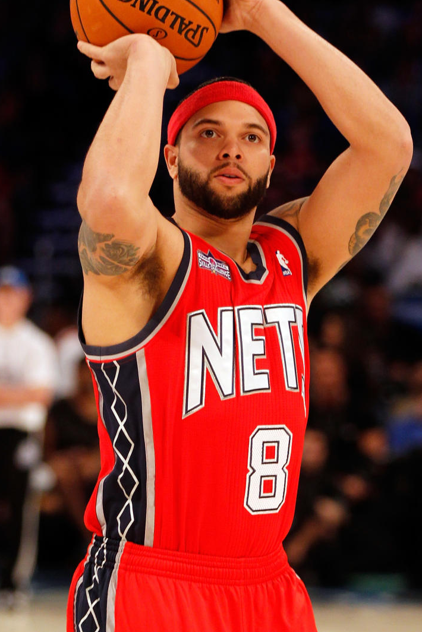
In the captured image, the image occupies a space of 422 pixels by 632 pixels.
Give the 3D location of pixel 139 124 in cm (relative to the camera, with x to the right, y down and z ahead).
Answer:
(-18, -48, 539)

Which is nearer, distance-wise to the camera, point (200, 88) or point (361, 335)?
point (200, 88)

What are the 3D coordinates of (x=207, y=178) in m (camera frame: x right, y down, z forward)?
(-0.01, -0.40, 6.26)

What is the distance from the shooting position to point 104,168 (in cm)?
527

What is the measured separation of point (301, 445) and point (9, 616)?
10386 millimetres

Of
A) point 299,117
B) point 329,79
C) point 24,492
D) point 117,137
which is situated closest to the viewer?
point 117,137

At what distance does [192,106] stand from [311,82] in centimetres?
37

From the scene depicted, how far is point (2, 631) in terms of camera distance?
15354 millimetres

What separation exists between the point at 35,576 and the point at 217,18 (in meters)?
13.4

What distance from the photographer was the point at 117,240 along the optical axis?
5332 millimetres

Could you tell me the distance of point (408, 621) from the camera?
1594 centimetres

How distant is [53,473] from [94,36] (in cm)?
1297

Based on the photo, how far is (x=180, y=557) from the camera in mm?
5580

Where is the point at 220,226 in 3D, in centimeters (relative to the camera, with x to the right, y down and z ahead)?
(3, -27, 644)

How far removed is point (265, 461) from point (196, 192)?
0.94 m

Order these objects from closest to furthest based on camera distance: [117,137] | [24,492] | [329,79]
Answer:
[117,137] → [329,79] → [24,492]

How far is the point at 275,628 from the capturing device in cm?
563

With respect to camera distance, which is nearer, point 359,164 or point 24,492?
point 359,164

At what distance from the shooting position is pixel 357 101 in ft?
20.7

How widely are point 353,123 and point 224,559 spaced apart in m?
1.45

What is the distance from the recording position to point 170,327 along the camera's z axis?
5.65 metres

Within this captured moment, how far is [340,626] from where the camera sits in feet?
50.7

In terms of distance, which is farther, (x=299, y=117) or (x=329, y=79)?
(x=299, y=117)
